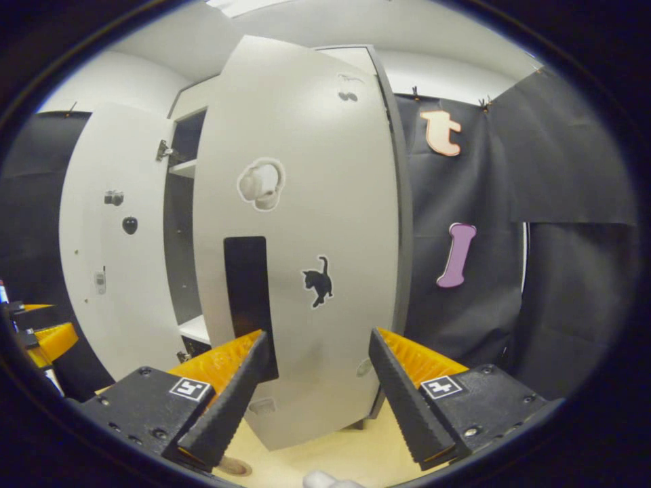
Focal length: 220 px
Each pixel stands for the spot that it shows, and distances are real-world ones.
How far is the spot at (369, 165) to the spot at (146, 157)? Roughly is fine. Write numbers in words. Forty-five centimetres
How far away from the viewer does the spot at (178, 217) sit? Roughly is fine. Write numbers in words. Forty-five centimetres
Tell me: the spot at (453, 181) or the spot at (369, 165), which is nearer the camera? The spot at (369, 165)
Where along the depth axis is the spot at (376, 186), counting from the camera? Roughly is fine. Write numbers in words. Twenty-seven centimetres
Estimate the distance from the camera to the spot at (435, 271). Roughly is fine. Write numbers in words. Eighty-one centimetres
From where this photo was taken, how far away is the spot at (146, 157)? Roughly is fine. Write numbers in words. Thirty-one centimetres
